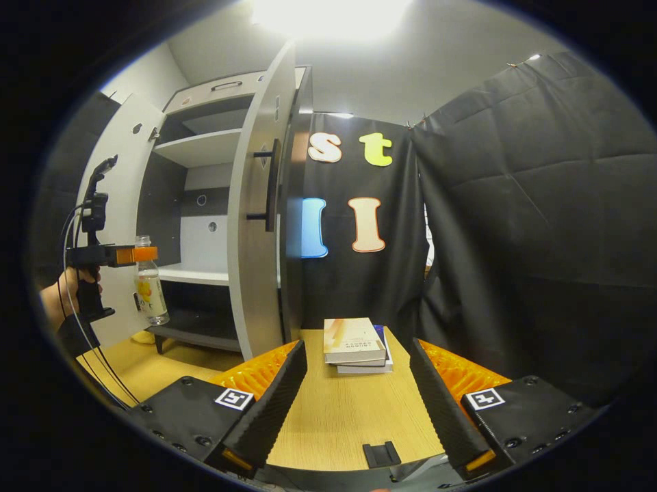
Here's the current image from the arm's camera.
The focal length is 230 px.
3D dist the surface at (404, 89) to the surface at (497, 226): 1.384 m
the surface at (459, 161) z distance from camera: 0.745 m
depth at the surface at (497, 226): 0.572 m
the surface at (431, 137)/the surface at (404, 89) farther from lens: The surface at (404, 89)
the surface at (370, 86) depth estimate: 1.156 m
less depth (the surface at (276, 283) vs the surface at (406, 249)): The surface at (276, 283)
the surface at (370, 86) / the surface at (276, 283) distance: 1.620 m
